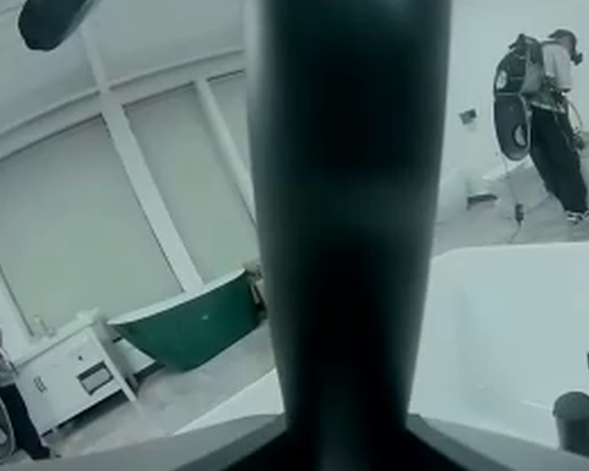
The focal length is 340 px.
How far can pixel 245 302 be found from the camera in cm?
332.2

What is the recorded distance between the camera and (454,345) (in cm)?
101.1

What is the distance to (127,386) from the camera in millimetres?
2956

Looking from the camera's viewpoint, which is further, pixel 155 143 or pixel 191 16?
pixel 155 143

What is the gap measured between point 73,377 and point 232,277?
5.660 ft

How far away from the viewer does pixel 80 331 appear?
2.806m

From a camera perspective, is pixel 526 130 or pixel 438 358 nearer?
pixel 438 358

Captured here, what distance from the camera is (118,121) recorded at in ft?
11.572

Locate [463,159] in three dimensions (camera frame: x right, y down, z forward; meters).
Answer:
(2.085, -0.980, 3.911)

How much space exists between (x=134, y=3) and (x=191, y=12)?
639 millimetres

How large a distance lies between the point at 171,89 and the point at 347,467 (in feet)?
14.102

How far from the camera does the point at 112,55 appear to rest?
313.8 cm

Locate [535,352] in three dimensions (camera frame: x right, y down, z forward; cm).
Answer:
(67.6, 33.4, 79.0)

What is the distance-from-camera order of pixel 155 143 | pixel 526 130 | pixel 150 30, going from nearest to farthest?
pixel 526 130
pixel 150 30
pixel 155 143

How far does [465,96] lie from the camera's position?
3.501m

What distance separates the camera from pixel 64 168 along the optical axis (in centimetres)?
339.0

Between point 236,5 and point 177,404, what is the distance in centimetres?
374.3

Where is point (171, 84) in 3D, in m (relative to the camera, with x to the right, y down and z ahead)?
(-1.425, -1.690, 3.719)

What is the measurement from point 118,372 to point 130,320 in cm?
53.7

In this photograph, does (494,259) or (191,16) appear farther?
(191,16)

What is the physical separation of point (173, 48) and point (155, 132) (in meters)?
0.937

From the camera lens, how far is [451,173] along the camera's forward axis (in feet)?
12.516

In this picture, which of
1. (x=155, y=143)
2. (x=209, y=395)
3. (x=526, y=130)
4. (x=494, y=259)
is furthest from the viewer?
(x=155, y=143)
